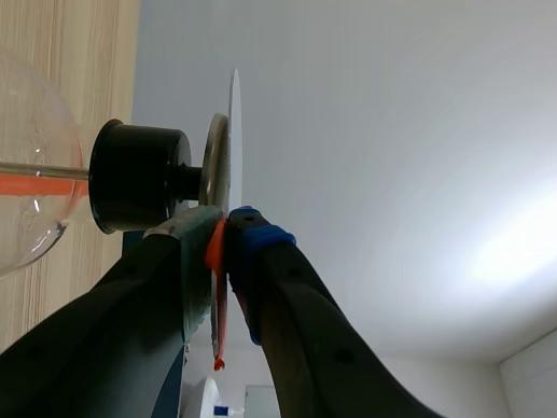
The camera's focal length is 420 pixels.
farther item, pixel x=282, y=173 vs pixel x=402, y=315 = pixel x=402, y=315
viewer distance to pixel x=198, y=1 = 97 cm
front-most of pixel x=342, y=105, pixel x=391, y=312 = pixel x=342, y=105
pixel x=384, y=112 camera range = 121 cm
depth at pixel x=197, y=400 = 213 cm
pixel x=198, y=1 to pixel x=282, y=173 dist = 61 cm
